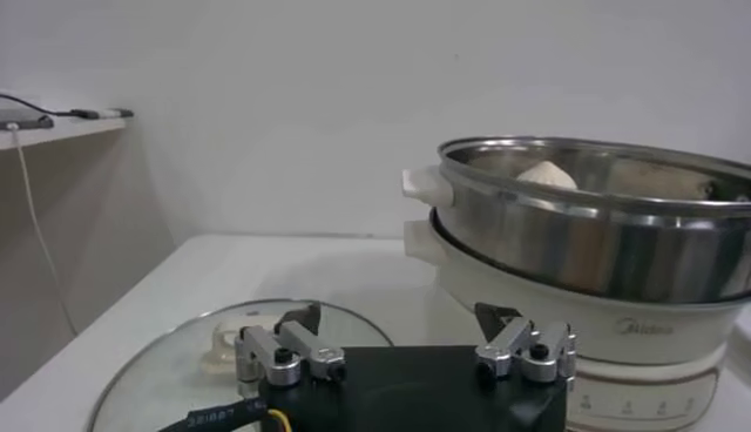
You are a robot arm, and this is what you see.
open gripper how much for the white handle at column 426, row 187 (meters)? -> ~0.044m.
